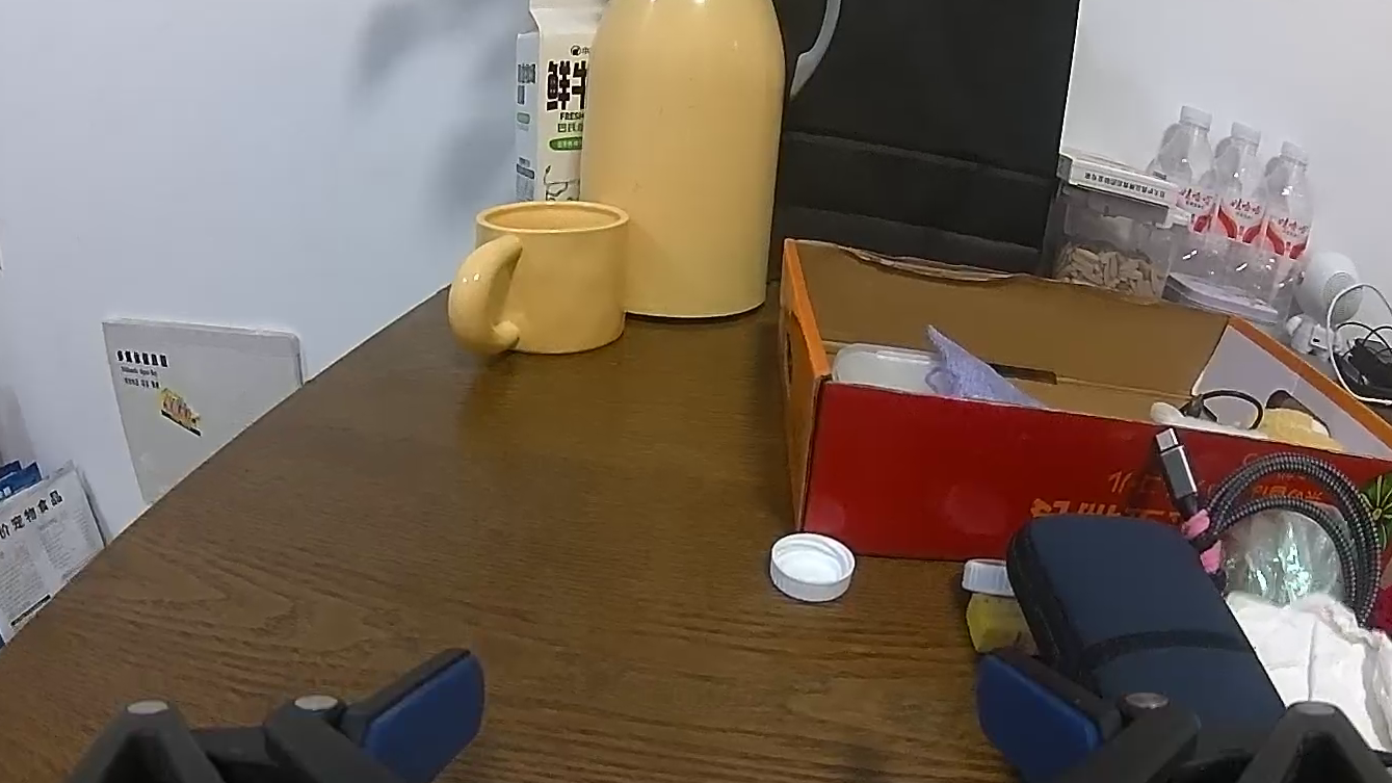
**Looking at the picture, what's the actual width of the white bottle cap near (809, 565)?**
approx. 3.0 centimeters

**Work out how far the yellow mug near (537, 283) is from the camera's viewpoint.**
approx. 43.0 centimeters

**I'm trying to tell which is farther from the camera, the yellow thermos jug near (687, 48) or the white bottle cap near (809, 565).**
the yellow thermos jug

